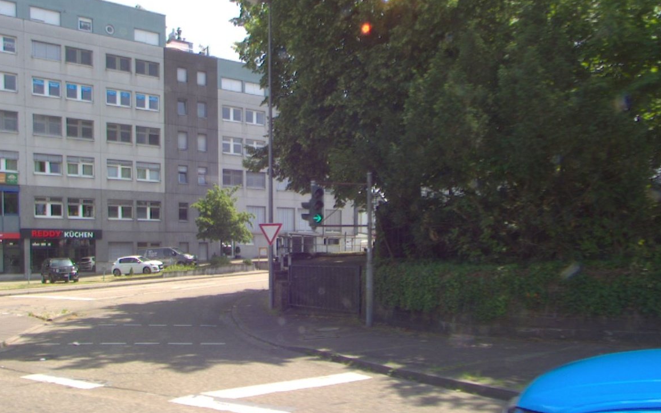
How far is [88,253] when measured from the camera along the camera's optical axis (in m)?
46.0

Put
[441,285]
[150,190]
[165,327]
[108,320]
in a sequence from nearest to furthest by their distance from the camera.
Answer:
[441,285]
[165,327]
[108,320]
[150,190]

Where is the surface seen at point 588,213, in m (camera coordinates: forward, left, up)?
(11.79, -5.03, -0.16)

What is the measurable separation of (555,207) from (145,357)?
8041 mm

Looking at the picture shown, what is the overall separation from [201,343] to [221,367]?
3.13 m

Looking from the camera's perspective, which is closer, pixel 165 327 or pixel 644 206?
pixel 644 206

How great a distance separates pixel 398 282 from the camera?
12988 mm

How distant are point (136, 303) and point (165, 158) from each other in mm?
30254

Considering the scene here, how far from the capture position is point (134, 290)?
2982cm

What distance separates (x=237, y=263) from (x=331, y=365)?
1585 inches

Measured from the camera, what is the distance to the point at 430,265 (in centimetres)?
1266

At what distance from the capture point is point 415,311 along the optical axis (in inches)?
488

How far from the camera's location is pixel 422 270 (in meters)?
12.3

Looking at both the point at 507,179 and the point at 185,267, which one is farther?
the point at 185,267

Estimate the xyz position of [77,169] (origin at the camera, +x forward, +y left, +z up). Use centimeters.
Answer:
(4615, 2156, 315)

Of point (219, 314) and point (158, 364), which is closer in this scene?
point (158, 364)

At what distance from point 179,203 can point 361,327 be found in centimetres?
4101

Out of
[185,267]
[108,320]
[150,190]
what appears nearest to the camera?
[108,320]

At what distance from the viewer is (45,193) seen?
44.0 metres

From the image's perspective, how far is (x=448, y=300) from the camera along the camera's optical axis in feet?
37.2

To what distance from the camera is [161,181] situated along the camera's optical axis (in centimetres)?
5044

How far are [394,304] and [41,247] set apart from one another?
39.5 meters

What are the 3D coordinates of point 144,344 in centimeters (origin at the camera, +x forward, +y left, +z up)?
(1128, 391, -279)
